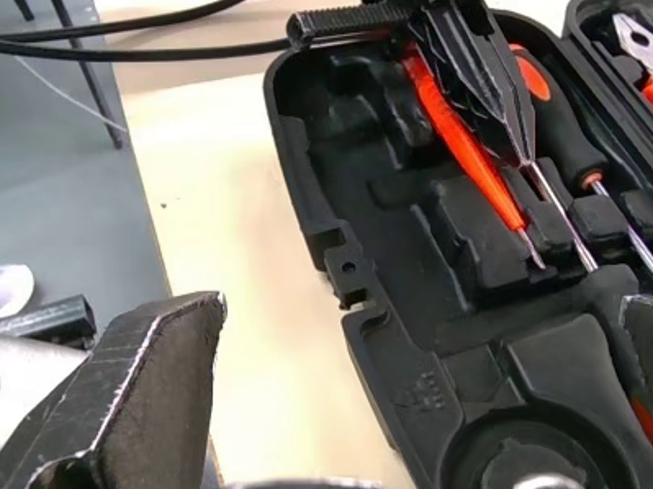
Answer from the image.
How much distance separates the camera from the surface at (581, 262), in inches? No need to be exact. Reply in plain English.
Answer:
Along the camera's viewing axis, the surface at (581, 262) is 9 inches out.
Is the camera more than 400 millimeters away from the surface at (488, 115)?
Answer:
No.
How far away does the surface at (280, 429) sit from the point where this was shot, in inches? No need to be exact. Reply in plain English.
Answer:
The surface at (280, 429) sits 8 inches from the camera.
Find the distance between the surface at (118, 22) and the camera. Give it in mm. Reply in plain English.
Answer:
The z-distance from the camera to the surface at (118, 22) is 330 millimeters.
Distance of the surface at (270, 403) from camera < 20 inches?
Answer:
Yes.
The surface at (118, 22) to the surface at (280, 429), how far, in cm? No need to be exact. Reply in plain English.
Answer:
From the surface at (118, 22) to the surface at (280, 429) it is 22 centimeters.
